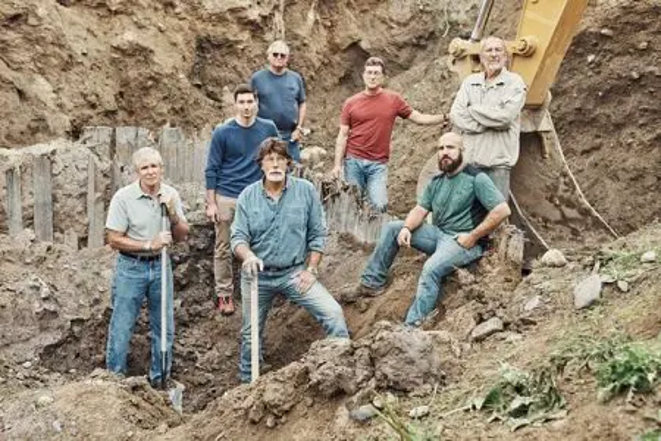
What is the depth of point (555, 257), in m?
6.785
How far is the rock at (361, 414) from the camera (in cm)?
475.8
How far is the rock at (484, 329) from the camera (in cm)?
561.7
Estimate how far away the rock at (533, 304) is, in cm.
594.1
